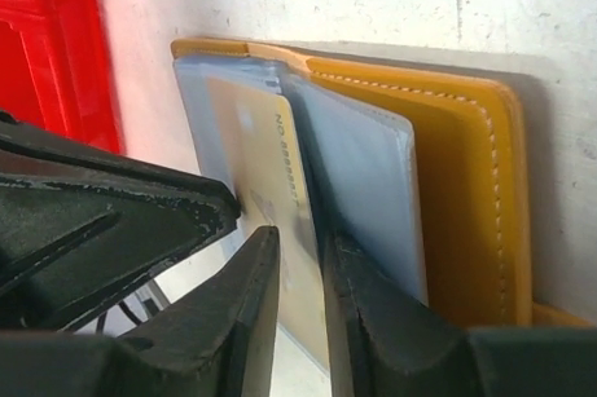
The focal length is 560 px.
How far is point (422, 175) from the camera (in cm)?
11.0
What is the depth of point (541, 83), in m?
0.08
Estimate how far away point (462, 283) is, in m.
0.11
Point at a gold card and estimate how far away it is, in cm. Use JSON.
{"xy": [253, 113], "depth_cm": 15.9}
